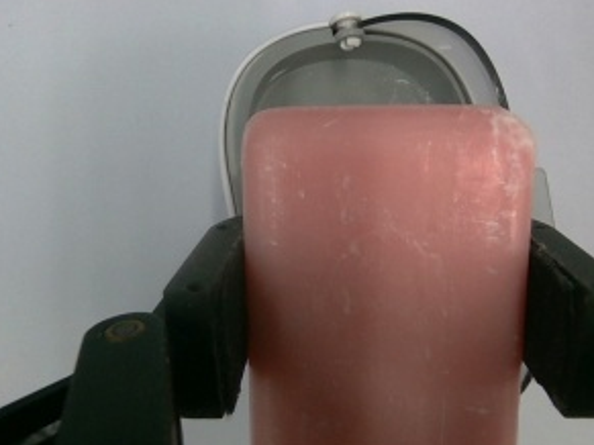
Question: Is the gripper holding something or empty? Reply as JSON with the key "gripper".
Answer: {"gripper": "holding something"}

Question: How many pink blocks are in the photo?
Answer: There is one pink block.

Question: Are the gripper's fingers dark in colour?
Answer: Yes, they are.

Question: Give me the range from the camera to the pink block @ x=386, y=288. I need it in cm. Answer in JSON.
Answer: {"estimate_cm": 7.6}

